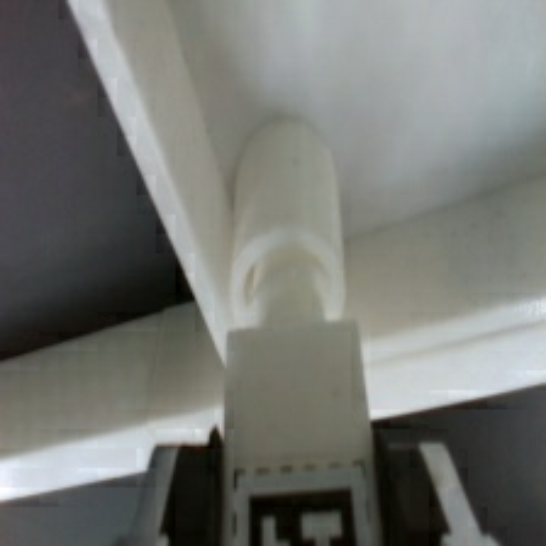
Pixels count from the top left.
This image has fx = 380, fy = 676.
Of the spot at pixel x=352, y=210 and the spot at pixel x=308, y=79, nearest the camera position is the spot at pixel x=308, y=79.
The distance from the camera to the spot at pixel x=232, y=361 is 7.7 centimetres.
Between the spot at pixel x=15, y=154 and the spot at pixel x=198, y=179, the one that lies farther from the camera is the spot at pixel x=15, y=154.
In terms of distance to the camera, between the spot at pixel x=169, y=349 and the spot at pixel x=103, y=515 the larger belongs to the spot at pixel x=103, y=515.
